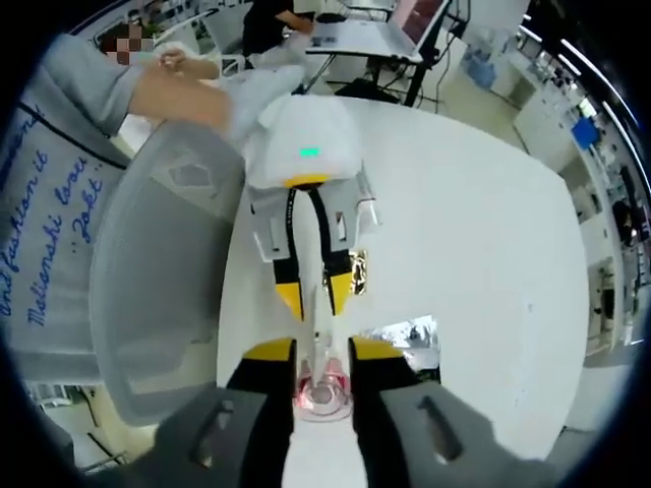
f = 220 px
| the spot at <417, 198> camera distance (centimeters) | 34 |
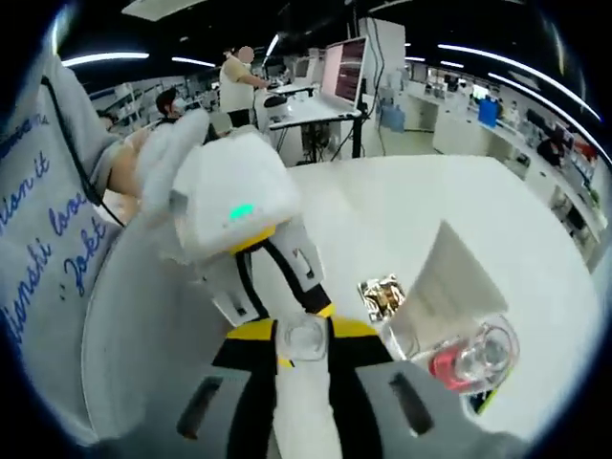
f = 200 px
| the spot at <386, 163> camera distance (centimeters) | 54 |
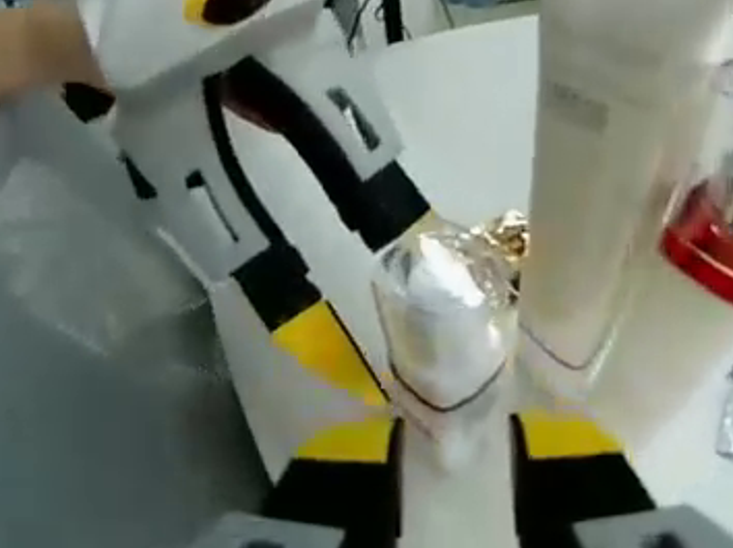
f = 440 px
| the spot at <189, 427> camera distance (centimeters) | 22 |
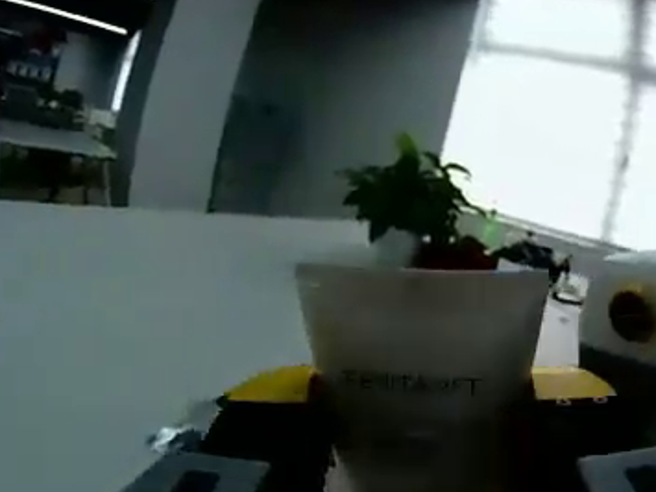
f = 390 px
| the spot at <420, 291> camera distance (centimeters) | 9 |
